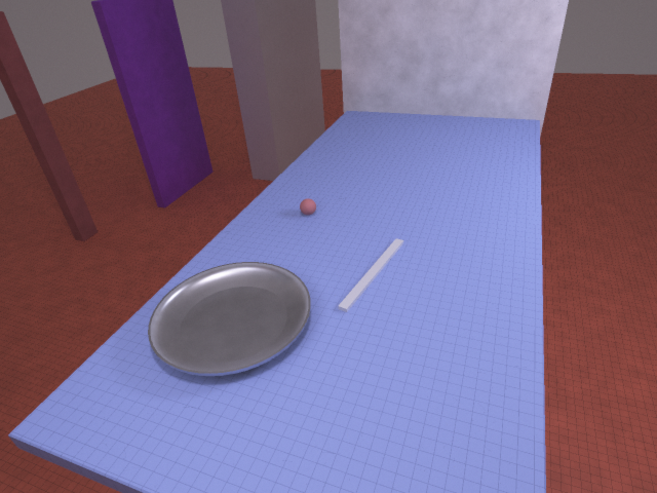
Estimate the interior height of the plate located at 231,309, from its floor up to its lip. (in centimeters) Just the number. 2
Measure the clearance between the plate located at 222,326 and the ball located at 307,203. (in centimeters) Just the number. 19
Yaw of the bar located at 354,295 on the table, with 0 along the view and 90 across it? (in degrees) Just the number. 35
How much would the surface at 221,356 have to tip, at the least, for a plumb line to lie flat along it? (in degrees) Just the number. 89
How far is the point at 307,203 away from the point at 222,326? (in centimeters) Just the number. 33
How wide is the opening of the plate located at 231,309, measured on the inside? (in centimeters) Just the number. 23
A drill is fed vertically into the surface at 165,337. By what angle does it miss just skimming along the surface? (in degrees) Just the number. 68
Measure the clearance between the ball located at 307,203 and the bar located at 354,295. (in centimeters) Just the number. 19
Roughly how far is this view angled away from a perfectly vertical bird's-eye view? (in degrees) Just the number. 56
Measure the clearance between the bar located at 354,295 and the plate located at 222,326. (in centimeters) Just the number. 4
